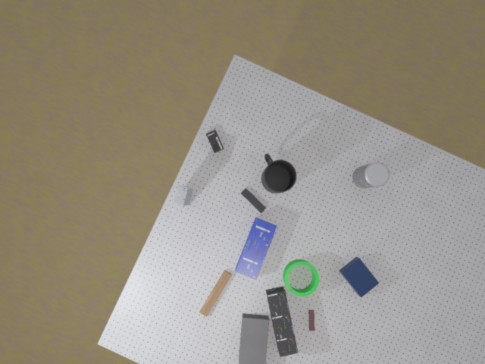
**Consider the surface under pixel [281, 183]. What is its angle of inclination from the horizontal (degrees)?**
approx. 0°

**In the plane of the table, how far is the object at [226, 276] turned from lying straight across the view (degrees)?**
approx. 59°

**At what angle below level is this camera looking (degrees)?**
approx. 87°

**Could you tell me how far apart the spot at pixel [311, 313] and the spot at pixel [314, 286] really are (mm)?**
approx. 93 millimetres

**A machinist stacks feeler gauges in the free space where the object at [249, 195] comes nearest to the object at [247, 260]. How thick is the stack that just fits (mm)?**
approx. 16 millimetres

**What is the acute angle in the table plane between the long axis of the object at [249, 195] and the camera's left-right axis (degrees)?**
approx. 45°

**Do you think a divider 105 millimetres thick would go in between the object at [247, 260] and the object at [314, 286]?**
no

